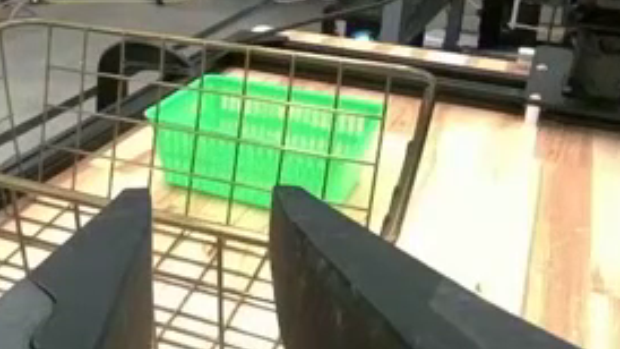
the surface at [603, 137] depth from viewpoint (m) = 0.72
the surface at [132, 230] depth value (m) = 0.09
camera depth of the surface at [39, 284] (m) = 0.07
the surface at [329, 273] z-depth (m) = 0.08
